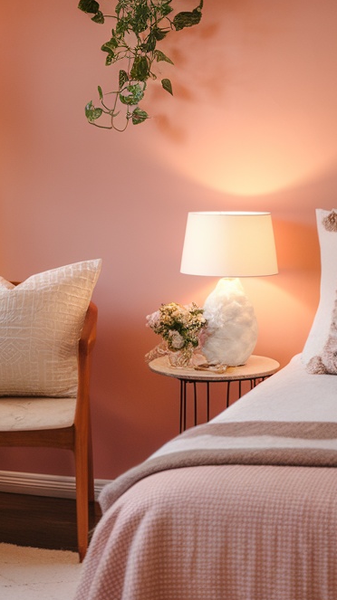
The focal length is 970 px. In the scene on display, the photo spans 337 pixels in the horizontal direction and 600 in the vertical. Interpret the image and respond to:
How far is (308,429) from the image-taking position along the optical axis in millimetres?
2222

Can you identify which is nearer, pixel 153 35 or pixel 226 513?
pixel 226 513

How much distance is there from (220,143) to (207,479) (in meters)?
1.74

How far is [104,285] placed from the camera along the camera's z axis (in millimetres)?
3670

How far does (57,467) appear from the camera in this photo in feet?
12.4

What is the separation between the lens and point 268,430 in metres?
2.23

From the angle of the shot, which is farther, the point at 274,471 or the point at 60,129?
the point at 60,129

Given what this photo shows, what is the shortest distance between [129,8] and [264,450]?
196cm

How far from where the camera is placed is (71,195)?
12.0 ft

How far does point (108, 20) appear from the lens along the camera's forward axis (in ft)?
11.6

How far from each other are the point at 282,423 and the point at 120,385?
1.48m

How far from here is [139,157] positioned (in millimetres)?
3569

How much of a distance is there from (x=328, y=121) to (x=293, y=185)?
0.26 m

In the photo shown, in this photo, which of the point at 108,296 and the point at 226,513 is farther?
the point at 108,296

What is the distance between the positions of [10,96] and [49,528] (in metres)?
1.60

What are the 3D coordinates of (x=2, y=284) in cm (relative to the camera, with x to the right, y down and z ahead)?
(-58, -5, 337)

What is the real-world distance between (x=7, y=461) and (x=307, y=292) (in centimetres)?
134

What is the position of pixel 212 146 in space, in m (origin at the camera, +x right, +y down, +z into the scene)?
(0.16, -0.56, 3.48)

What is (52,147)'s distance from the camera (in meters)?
3.66

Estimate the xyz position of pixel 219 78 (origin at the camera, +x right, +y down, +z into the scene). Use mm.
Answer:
(185, -798, 3435)

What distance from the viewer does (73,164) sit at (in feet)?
12.0
